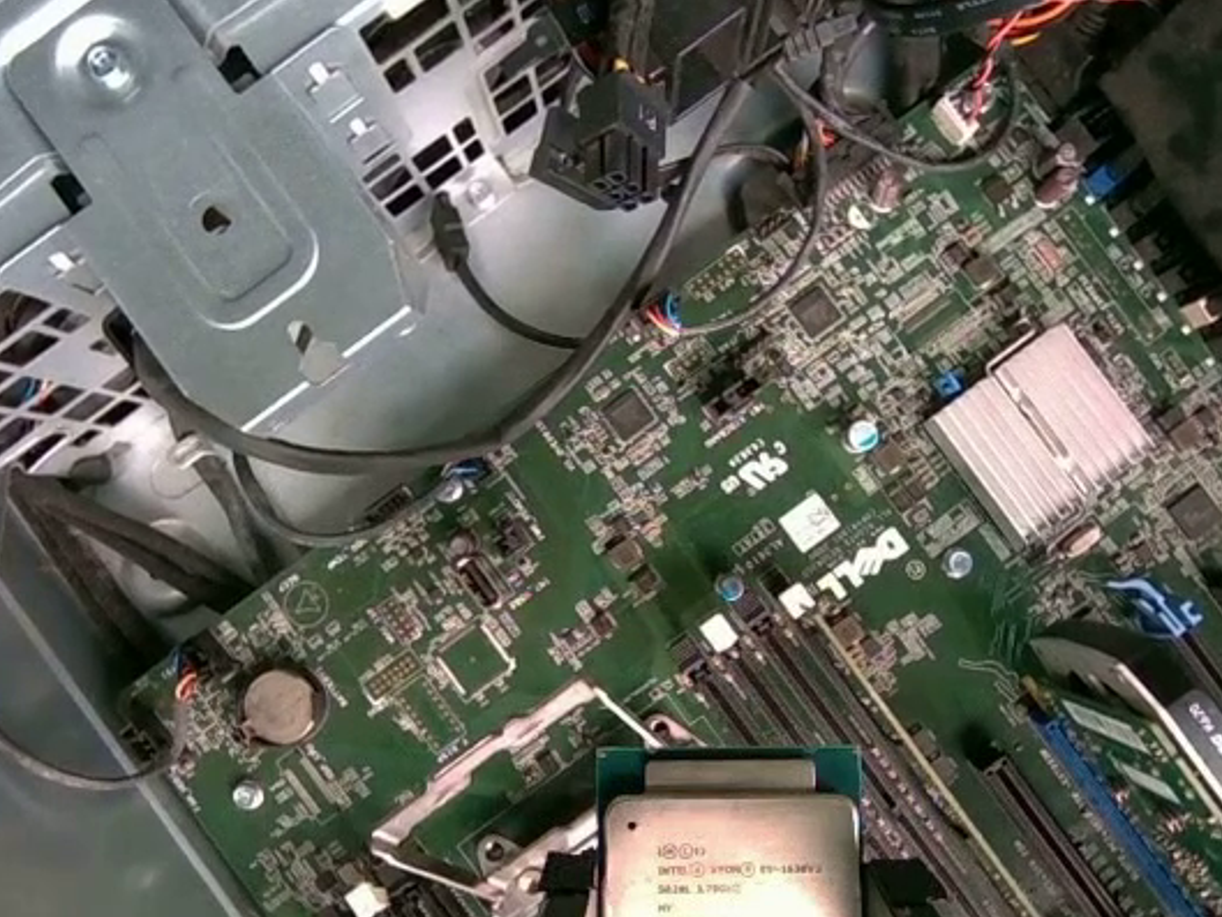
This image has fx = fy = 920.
How wide must the gripper open to fit around the finned silver heatsink? Roughly is fine. Reply in plain English. 2 inches wide.
